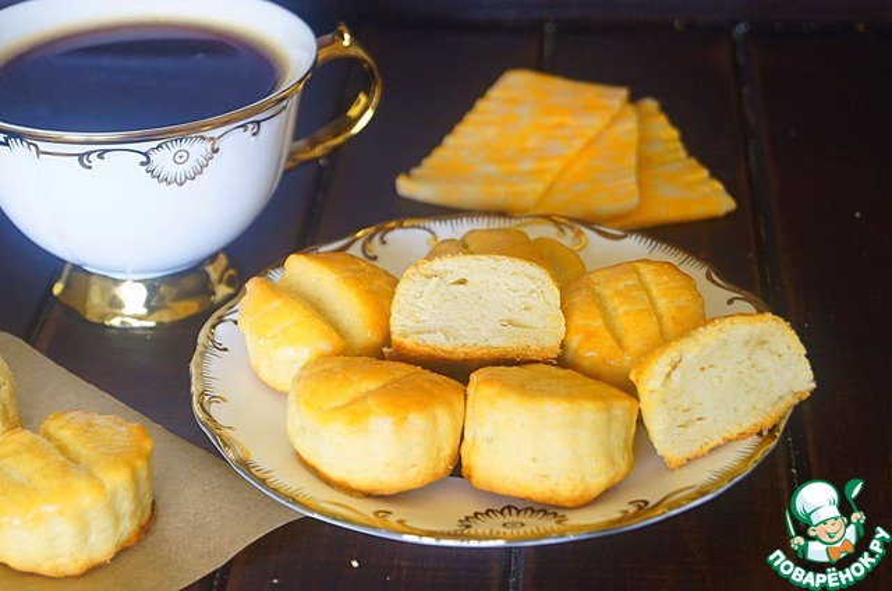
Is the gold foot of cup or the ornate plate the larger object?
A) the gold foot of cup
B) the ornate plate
B
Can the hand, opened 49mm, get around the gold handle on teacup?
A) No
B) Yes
B
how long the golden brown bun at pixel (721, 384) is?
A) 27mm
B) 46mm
B
